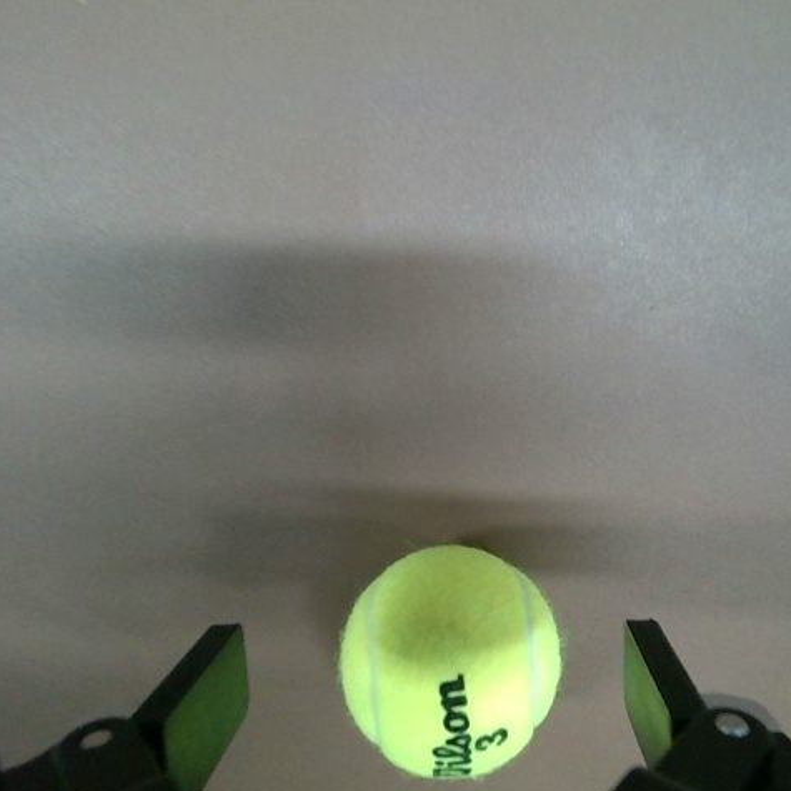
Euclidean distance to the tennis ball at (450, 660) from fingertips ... 0.6 in
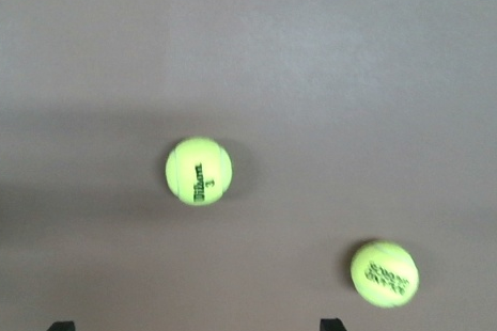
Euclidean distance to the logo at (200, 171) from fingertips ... 9.8 in
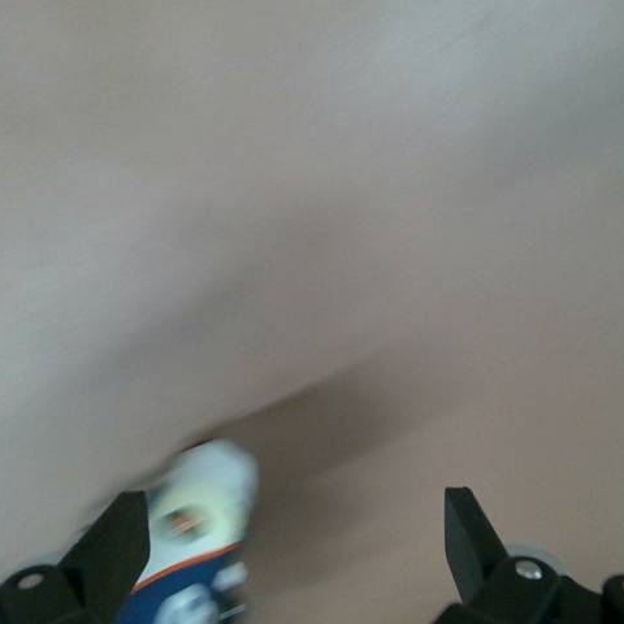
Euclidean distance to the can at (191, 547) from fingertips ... 7.8 in
